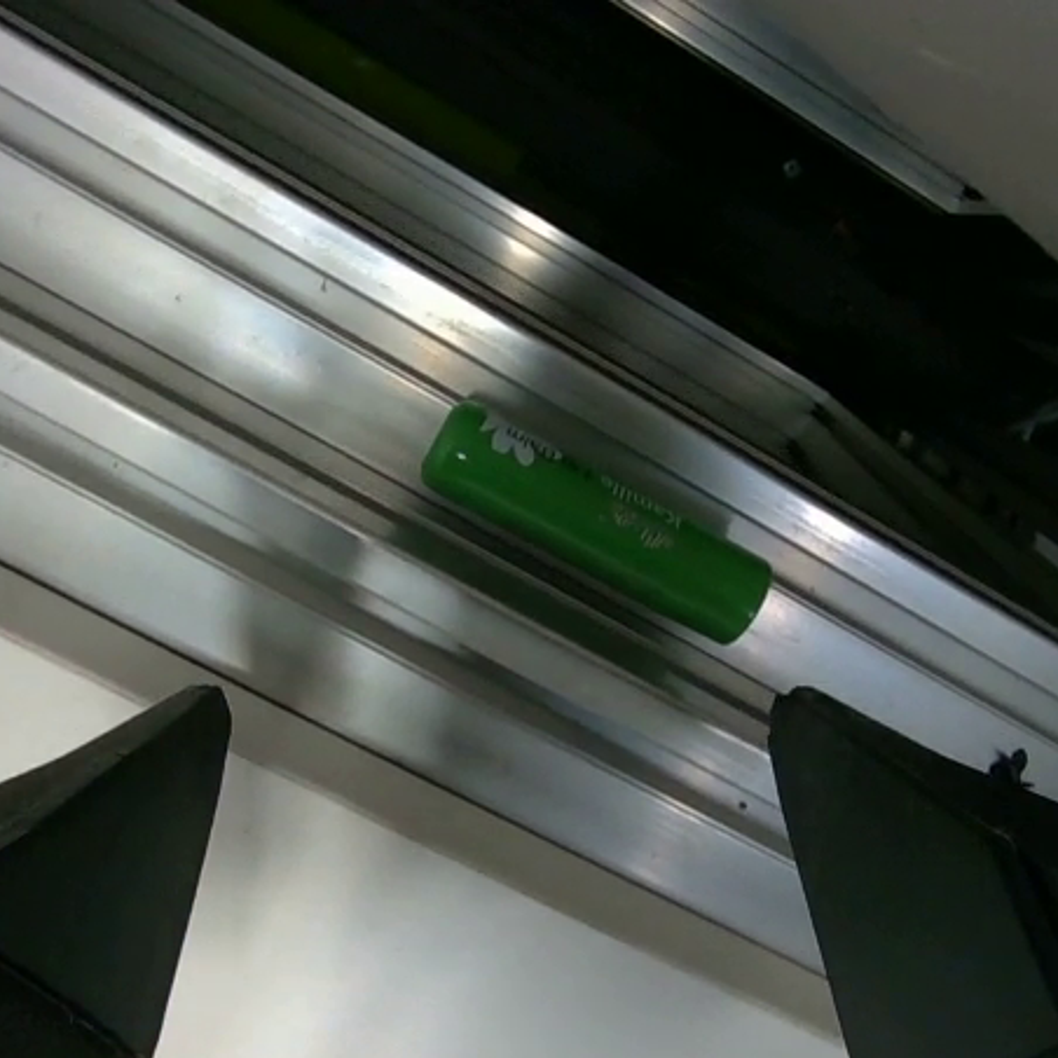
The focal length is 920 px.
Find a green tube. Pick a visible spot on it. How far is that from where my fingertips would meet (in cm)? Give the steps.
Where the fingertips would meet: pixel (495, 707), depth ≈ 14.9 cm
Green tube: pixel (504, 473), depth ≈ 16.6 cm
Forward = object depth - fingertip depth = 16.6 - 14.9 = 1.7 cm
Right of the fingertips ≈ 0.1 cm
Down from the fingertips ≈ -3.9 cm
Straight-line distance = sqrt(forward^2 + right^2 + down^2) = sqrt(1.7^2 + 0.1^2 + (-3.9)^2) = 4.3 cm
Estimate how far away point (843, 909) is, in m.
0.12
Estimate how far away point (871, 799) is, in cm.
10.9
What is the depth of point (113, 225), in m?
0.17
